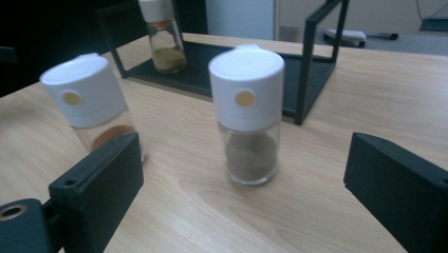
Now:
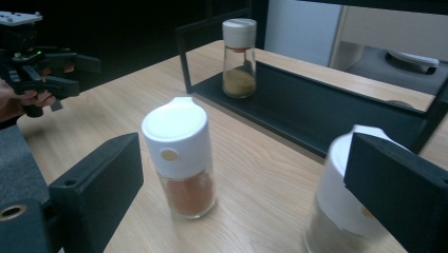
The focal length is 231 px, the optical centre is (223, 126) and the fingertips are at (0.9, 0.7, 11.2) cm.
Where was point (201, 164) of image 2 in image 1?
[112, 108]
